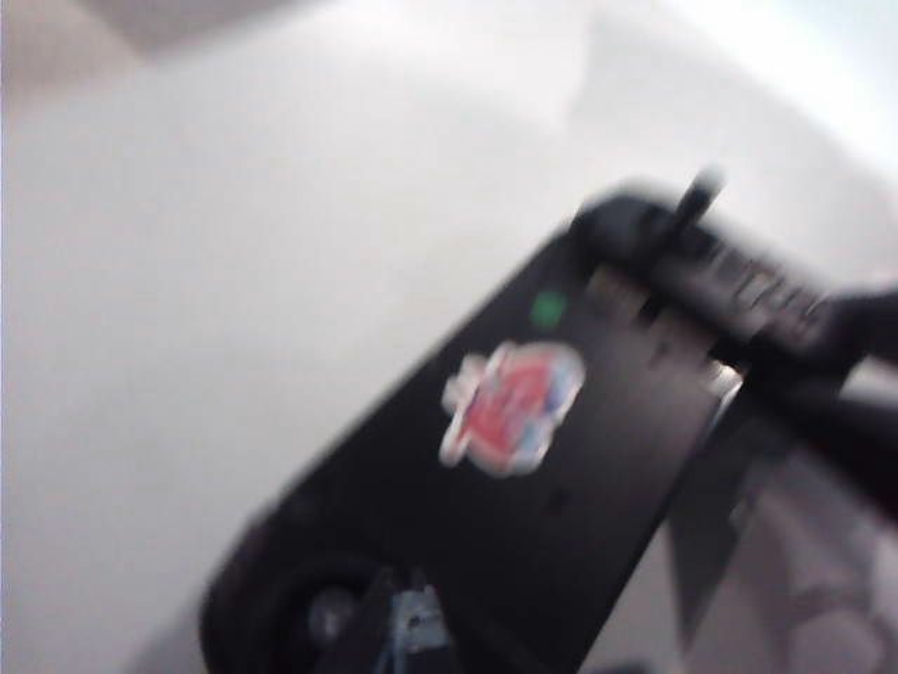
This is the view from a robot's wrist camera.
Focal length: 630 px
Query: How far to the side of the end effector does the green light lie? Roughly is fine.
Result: 0.04 m to the right
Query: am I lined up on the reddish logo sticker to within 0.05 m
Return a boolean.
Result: true
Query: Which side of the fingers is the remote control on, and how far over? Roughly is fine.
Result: 0.04 m to the right
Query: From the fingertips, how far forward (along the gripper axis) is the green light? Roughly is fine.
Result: 0.12 m
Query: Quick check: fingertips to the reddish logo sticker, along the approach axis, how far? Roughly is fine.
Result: 0.09 m
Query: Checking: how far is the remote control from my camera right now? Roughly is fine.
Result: 0.18 m
